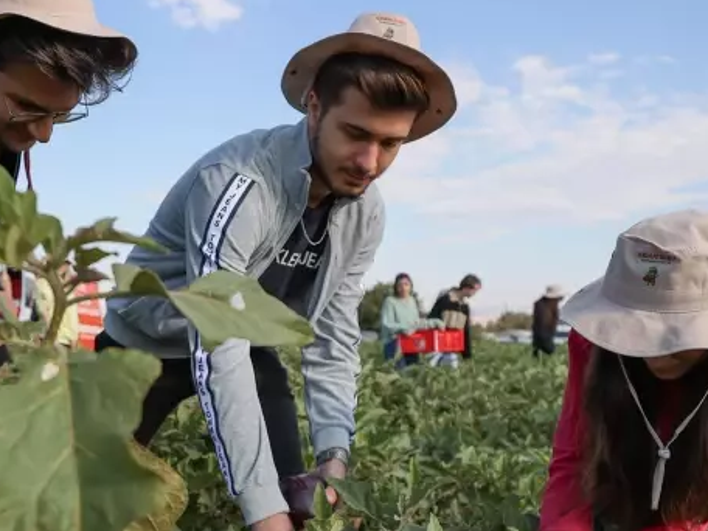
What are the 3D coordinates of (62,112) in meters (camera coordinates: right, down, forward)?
(-0.56, -0.29, 2.03)

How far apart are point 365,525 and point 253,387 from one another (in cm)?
55

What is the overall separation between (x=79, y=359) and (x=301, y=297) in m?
2.07

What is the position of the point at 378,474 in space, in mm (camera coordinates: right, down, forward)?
(70, 640, 3221)

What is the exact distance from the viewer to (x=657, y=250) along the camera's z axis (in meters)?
2.23

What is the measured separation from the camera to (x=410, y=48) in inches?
97.0

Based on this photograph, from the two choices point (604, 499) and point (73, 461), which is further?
point (604, 499)

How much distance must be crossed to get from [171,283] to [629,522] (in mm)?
1267

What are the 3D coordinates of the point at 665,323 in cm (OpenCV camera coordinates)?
(62, 12, 223)

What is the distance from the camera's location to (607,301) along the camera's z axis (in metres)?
2.39

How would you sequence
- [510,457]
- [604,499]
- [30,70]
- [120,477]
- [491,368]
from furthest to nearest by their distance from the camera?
[491,368] → [510,457] → [604,499] → [30,70] → [120,477]

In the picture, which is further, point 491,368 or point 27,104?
point 491,368

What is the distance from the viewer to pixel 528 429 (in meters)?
5.05

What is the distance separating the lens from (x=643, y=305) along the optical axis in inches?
90.4

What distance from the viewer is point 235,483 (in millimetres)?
2237

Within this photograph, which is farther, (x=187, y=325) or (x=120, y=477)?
(x=187, y=325)

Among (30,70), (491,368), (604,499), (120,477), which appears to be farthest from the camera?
(491,368)

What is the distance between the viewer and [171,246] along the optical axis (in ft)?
9.35

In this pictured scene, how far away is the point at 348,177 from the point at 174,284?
555mm

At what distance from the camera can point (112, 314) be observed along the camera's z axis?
112 inches

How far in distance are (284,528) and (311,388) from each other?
0.79m

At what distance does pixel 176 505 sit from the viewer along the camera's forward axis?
96 centimetres

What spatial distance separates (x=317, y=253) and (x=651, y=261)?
0.88 meters
